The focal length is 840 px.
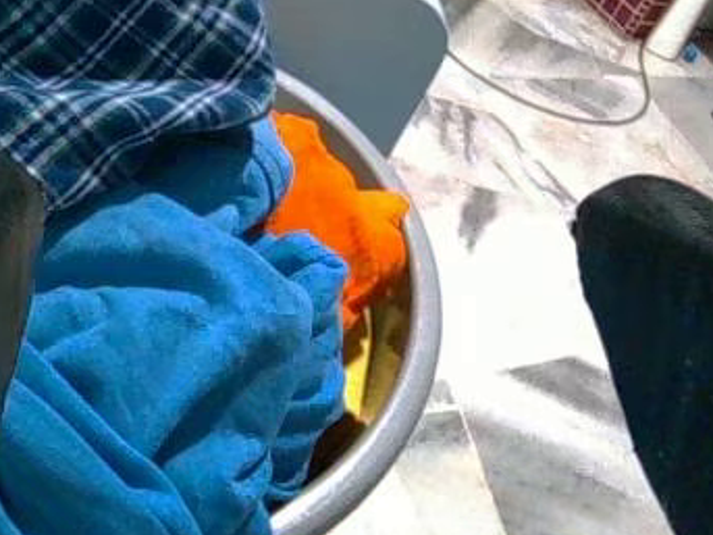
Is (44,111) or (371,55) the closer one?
(44,111)

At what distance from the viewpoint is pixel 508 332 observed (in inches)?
48.85

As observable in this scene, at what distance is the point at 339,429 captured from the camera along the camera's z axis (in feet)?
1.153

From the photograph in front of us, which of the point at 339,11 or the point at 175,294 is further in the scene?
the point at 339,11

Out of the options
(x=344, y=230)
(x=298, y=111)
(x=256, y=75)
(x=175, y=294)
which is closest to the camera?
(x=175, y=294)

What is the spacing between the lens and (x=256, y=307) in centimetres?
26.5

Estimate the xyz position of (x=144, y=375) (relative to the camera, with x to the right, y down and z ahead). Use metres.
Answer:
(-0.064, 0.032, 0.247)

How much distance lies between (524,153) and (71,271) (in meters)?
1.352

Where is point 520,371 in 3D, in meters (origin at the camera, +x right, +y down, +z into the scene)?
(0.218, 0.139, 1.199)

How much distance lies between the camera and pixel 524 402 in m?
1.168

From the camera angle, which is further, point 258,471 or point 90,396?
point 258,471

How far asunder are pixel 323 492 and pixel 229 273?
0.101 m

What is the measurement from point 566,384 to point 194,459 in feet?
3.333

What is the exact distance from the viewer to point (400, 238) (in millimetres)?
411

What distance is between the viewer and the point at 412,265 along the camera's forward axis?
0.409 metres

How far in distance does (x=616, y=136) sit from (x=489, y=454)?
81.1cm

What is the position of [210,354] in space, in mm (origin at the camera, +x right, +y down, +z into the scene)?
(-45, 27, 256)

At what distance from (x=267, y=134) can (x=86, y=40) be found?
0.084 meters

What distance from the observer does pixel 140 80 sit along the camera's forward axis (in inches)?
10.99

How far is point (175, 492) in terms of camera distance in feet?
0.806

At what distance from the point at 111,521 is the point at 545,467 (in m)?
0.945

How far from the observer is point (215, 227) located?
27.9cm

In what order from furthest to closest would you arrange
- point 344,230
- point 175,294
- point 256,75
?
1. point 344,230
2. point 256,75
3. point 175,294
